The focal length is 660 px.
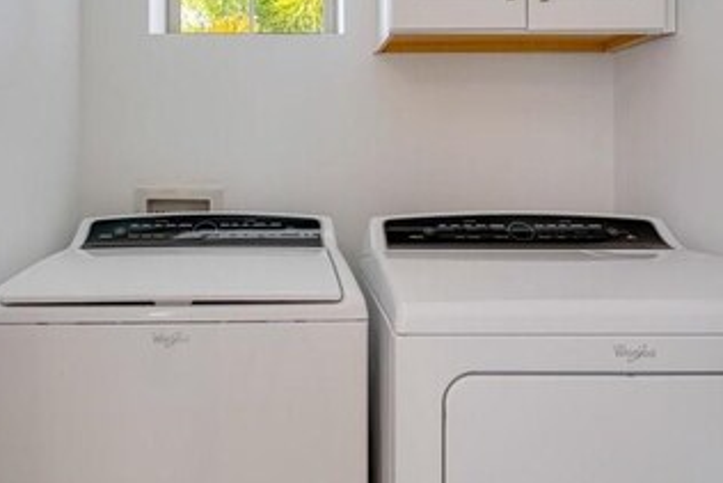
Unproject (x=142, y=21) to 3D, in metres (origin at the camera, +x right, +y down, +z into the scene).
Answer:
(-0.68, -0.68, 1.92)

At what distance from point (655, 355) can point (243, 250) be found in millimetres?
909

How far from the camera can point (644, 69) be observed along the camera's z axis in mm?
1930

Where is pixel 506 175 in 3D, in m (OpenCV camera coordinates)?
(0.45, -0.22, 2.10)

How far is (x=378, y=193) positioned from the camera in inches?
81.0

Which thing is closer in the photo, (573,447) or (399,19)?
(573,447)

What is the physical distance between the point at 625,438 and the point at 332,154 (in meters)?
1.19

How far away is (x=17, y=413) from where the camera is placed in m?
1.11

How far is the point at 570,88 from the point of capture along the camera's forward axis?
210cm

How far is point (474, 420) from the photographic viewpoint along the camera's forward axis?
3.65ft

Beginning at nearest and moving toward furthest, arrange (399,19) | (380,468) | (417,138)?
(380,468) → (399,19) → (417,138)

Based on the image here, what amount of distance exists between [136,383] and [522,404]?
25.7 inches

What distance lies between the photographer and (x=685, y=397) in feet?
3.72

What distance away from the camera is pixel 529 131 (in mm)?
2094

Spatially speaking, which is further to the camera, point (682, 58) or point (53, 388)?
point (682, 58)

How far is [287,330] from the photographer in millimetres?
1177

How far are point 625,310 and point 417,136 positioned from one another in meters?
1.05

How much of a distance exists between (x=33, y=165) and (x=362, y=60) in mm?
1014

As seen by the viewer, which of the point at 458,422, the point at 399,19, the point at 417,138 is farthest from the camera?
the point at 417,138

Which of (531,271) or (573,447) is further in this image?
(531,271)

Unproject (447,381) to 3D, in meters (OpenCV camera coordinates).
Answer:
(0.13, 0.22, 1.11)

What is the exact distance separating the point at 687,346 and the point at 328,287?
608 millimetres

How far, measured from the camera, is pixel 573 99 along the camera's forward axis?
2.10 m
